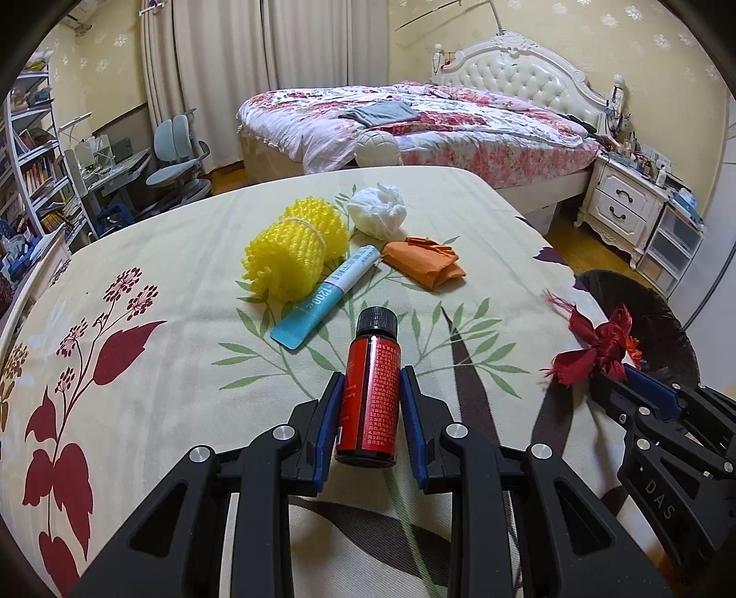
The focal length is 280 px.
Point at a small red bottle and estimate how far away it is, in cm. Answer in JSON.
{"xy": [369, 410], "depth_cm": 9.7}
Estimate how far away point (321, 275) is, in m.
0.20
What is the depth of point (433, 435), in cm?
7.6
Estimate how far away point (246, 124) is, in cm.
120.7
